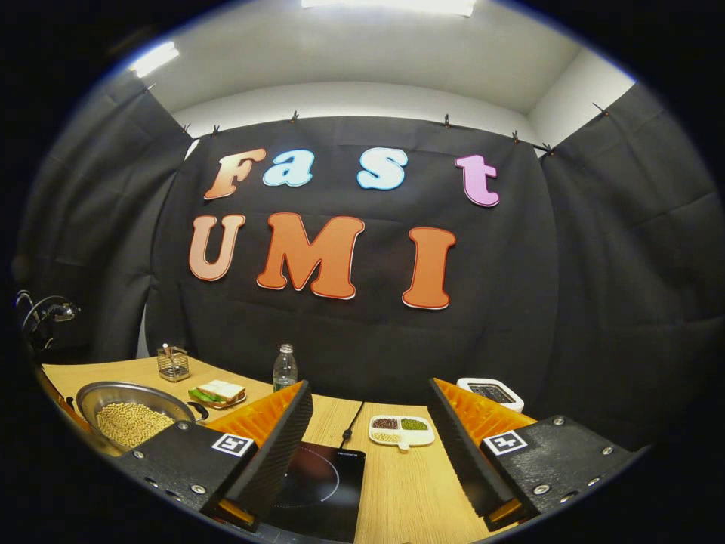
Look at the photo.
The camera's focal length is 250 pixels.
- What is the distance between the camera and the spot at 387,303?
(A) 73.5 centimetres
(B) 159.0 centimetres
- (A) 73.5 centimetres
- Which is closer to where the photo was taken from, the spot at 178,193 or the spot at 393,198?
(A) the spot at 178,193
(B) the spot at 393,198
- (B) the spot at 393,198
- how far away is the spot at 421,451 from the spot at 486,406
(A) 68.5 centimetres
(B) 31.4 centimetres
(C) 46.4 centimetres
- (C) 46.4 centimetres
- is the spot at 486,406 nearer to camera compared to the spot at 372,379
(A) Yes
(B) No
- (A) Yes
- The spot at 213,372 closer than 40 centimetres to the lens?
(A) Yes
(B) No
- (B) No
